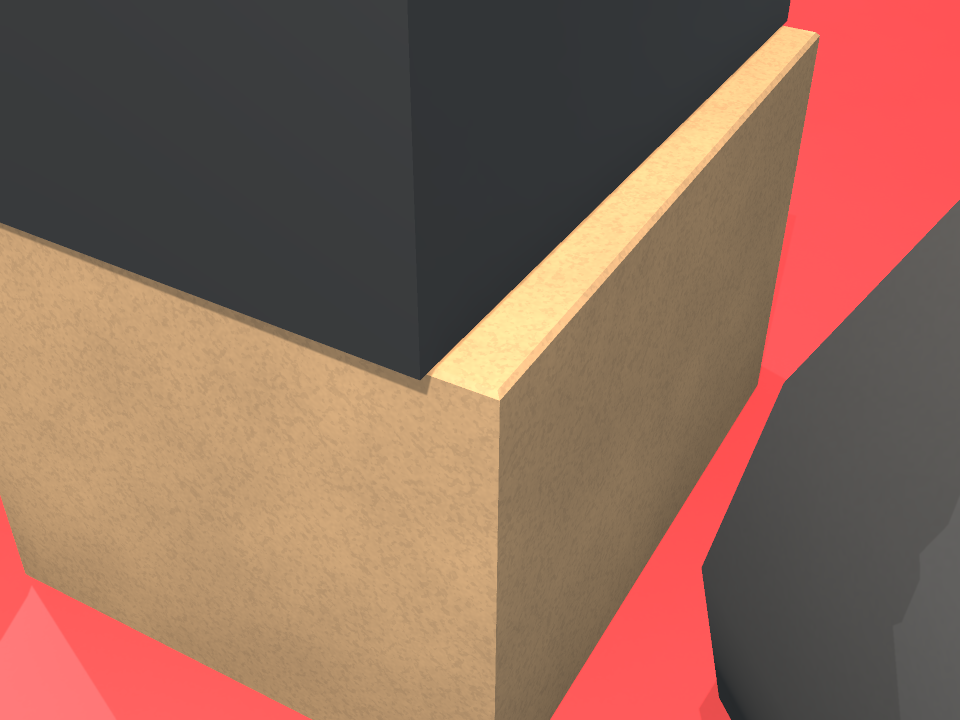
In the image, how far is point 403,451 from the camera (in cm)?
16.7

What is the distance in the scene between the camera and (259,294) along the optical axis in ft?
0.527

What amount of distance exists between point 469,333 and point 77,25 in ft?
0.205

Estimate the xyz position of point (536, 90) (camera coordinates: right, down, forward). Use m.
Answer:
(0.007, -0.034, 0.156)

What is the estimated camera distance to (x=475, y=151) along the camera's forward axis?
0.147 meters

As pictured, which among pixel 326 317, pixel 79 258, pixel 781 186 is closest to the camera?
pixel 326 317

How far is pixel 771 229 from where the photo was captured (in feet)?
0.853

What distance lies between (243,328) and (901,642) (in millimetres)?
103

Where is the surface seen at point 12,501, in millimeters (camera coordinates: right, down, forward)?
(-90, 27, 235)

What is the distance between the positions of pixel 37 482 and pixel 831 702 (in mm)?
165

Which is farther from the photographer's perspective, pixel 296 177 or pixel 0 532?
pixel 0 532

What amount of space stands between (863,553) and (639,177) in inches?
4.20

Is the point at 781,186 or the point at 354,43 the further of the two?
the point at 781,186

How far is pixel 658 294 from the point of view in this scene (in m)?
0.200

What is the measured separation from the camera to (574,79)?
0.165 meters

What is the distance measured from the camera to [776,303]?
0.329 m

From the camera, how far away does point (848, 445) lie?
10.3 centimetres

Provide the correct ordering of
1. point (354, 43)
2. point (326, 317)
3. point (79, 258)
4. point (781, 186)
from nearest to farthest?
point (354, 43)
point (326, 317)
point (79, 258)
point (781, 186)

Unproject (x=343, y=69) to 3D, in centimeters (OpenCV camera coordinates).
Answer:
(-1.5, -3.2, 13.3)

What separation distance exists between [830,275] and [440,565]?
20.0cm

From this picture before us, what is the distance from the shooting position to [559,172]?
0.560 ft

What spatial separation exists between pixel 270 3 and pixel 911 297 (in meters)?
0.074
